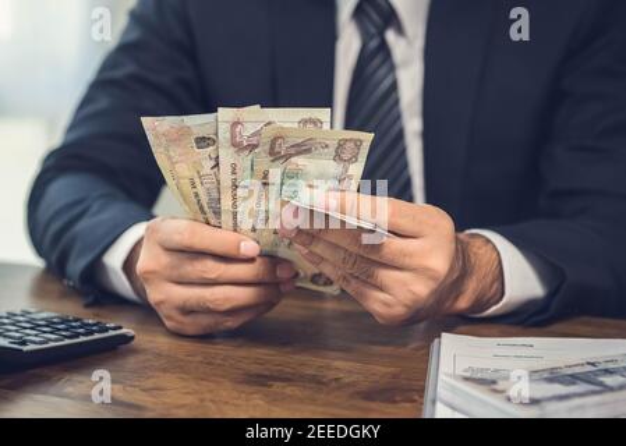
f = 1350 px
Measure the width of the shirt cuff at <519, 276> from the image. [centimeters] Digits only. 8.2
